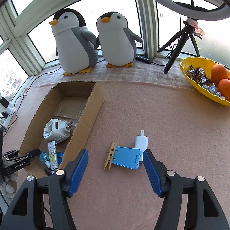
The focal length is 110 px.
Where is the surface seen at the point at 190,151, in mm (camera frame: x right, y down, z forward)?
(165, 75, 186)

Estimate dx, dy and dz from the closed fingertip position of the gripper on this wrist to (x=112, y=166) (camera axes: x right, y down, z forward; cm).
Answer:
(-0.6, 6.0, 8.2)

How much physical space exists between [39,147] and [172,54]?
0.501m

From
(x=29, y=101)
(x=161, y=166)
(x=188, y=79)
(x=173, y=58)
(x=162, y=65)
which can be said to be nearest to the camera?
(x=161, y=166)

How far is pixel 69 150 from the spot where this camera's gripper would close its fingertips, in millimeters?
103

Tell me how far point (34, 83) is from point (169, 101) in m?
0.719

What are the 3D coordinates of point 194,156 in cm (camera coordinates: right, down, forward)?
(17.1, 8.5, 17.8)

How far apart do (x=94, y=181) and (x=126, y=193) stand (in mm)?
72

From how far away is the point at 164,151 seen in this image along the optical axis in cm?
20.2

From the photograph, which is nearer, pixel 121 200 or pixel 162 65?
pixel 121 200

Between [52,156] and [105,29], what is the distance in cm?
38.9

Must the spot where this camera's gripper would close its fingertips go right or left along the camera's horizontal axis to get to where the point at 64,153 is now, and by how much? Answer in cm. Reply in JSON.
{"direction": "left", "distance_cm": 9.1}

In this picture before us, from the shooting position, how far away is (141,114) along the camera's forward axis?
10.23 inches

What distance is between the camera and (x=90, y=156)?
0.229 metres

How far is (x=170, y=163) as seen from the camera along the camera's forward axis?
0.184 m

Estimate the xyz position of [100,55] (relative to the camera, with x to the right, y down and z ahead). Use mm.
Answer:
(-67, -277, 454)

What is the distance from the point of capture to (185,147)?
19.4 cm

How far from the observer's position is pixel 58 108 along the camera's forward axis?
0.325 m

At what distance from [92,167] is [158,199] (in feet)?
0.515

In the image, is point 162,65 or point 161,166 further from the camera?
point 162,65

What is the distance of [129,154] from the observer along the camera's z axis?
18.3 cm

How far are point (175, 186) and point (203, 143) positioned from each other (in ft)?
0.696

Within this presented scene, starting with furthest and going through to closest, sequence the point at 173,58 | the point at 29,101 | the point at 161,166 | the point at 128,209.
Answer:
the point at 29,101, the point at 173,58, the point at 128,209, the point at 161,166

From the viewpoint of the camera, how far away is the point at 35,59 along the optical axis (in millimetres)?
519

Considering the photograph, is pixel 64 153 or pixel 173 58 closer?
pixel 64 153

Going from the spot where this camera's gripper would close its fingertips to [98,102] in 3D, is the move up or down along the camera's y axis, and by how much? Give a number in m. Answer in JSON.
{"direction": "up", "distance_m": 0.077}

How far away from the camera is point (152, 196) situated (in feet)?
0.515
